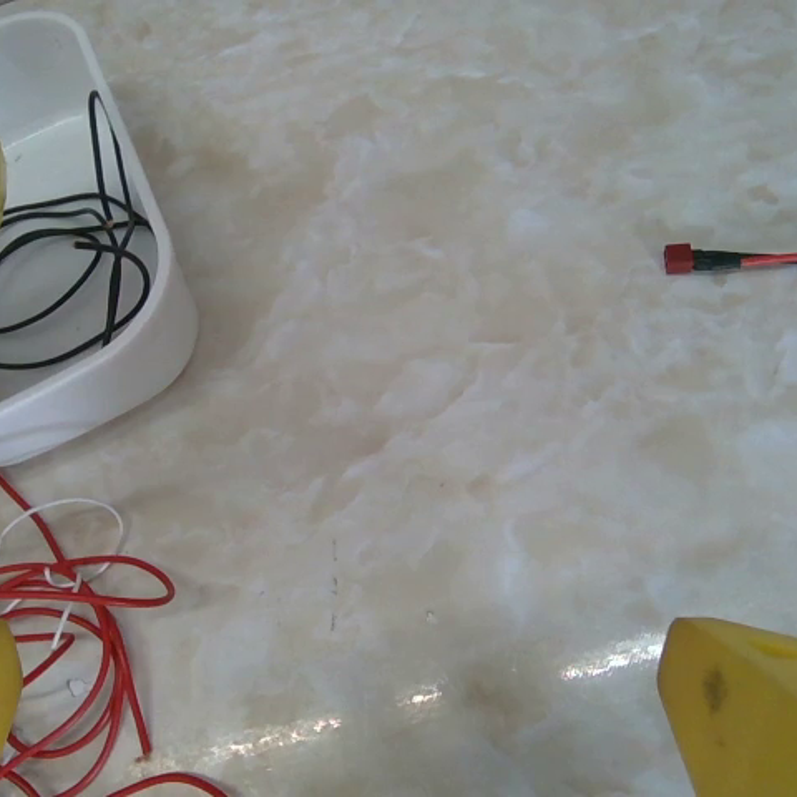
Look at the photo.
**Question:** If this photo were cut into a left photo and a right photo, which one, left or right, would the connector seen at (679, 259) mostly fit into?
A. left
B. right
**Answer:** B. right

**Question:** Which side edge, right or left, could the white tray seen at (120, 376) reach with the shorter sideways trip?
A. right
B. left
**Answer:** B. left

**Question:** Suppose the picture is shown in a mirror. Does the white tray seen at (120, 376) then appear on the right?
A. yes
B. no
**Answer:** A. yes

